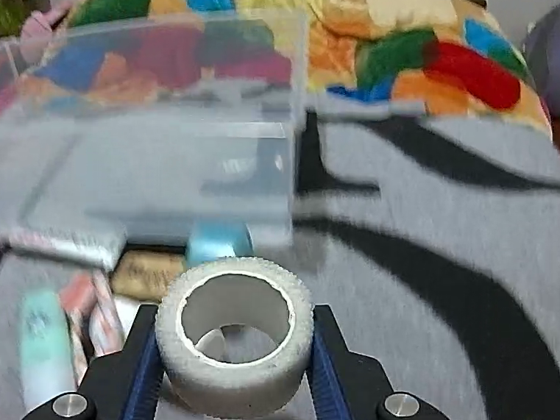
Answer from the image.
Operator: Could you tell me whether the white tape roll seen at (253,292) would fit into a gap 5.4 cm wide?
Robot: Yes
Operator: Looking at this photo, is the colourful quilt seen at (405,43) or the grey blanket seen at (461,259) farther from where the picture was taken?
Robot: The colourful quilt, by depth.
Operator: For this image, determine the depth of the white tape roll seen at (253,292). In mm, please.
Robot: The depth is 121 mm.
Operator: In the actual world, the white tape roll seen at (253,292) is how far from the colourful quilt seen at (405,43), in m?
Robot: ~0.683 m
